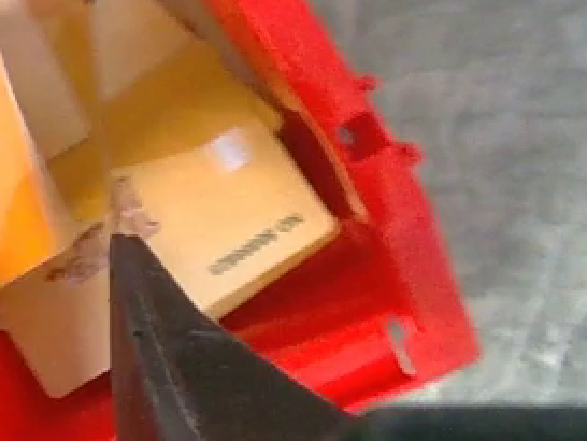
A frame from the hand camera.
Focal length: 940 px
The surface at (287,407) appears at a camera distance of 3 inches.
A straight line from the surface at (198,214) to the surface at (493,278) would be 3 inches long.
Of the surface at (308,89) and the surface at (87,140), the more distant from the viewpoint is the surface at (87,140).
